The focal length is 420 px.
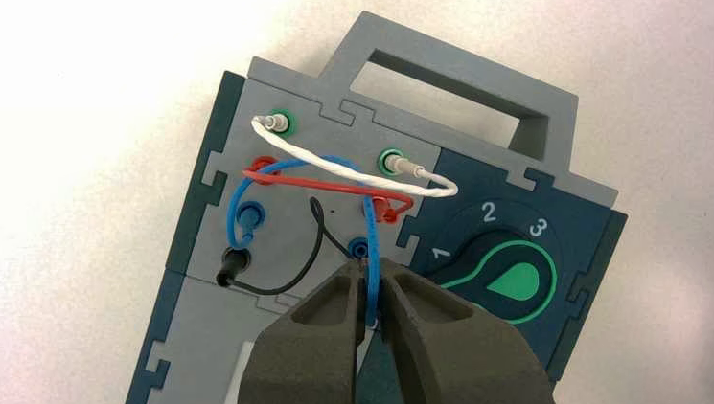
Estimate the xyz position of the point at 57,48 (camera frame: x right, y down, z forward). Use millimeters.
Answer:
(-191, -98, 254)

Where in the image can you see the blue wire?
(370, 250)

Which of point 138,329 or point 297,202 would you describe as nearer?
point 297,202

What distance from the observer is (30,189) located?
0.264 meters

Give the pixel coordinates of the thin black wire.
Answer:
(295, 282)

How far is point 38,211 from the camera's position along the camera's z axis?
26.6 cm

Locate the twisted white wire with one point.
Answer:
(328, 166)

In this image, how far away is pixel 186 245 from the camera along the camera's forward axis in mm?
197

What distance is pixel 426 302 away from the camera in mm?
100

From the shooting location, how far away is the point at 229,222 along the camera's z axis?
0.194 m

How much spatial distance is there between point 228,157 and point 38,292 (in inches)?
7.72

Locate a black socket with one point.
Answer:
(238,259)

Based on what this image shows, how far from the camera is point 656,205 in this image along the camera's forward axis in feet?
1.067

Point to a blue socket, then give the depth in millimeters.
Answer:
(250, 214), 194 millimeters

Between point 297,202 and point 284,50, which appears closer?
point 297,202

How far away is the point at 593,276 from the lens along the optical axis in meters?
0.227

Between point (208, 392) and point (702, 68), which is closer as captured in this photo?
point (208, 392)

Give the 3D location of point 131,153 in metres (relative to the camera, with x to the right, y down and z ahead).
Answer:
(-0.150, -0.032, 0.269)

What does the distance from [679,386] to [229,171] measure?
40.1 centimetres

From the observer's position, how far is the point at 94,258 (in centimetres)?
27.6

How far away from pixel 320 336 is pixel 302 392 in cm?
1.4

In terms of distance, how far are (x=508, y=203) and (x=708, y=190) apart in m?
0.226
